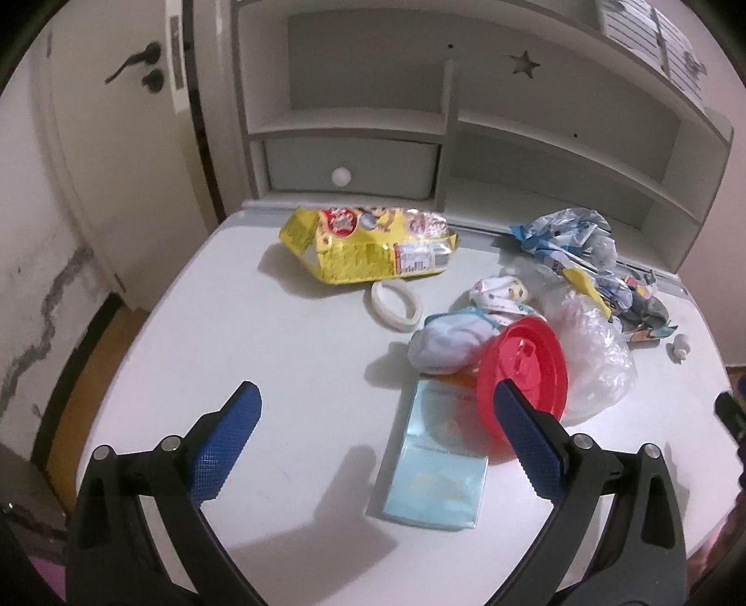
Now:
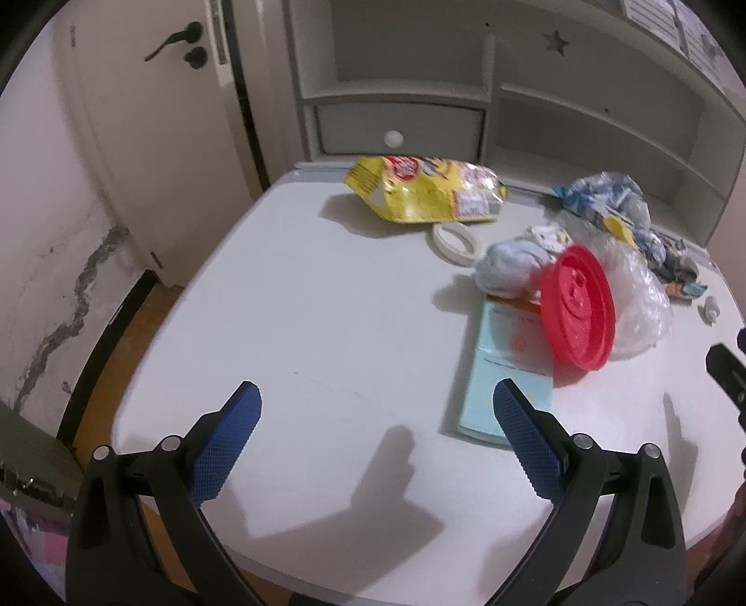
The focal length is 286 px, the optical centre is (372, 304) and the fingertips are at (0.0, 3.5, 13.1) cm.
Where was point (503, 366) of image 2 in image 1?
[433, 450]
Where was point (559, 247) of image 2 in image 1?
[510, 306]
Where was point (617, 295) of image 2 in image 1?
[572, 359]
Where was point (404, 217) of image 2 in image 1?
[339, 278]
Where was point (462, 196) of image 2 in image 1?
[405, 249]
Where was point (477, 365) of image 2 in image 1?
[404, 451]
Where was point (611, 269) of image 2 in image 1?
[567, 329]
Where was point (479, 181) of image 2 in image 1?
[426, 230]
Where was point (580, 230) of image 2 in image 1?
[537, 281]
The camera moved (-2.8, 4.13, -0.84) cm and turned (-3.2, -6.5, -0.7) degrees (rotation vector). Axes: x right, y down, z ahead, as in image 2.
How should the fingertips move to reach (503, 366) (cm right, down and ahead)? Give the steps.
Match in image 1: (433, 450)
Lens distortion: too large to triangulate
Depth by eye ≈ 16.1 cm
Right of the camera ≈ 8.1 cm
Down from the camera ≈ 3.8 cm
Offset = (right, down, depth) − fingertips = (8.1, 3.8, 16.1) − (0.0, 3.5, 13.1) = (8.1, 0.3, 3.0) cm
Would closing now pinch that exact spot? no
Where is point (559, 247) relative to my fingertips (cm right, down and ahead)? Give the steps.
Match in image 1: (510, 306)
Lens distortion: too large to triangulate
Depth by eye ≈ 20.7 cm
Right of the camera ≈ 16.3 cm
Down from the camera ≈ -4.9 cm
Offset = (right, down, depth) − fingertips = (16.3, -4.9, 20.7) − (0.0, 3.5, 13.1) = (16.3, -8.4, 7.6) cm
Would closing now pinch that exact spot? no
